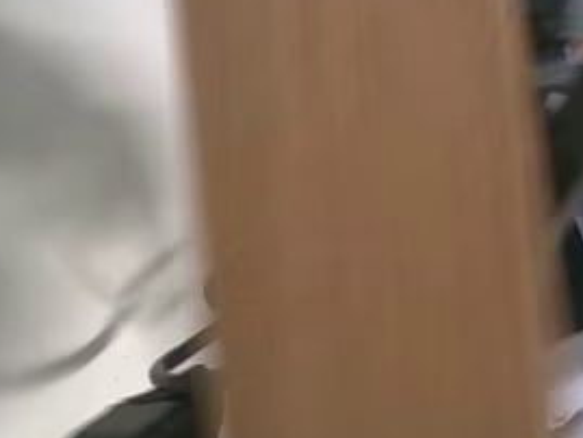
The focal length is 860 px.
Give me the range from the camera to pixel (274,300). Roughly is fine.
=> Its depth is about 7 cm.
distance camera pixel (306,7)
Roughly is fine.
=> 7 cm, roughly.
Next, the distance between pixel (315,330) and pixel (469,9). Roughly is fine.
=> Just about 3 cm.
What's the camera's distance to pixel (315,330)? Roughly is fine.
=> Its depth is about 7 cm.
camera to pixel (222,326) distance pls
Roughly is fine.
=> About 7 cm.
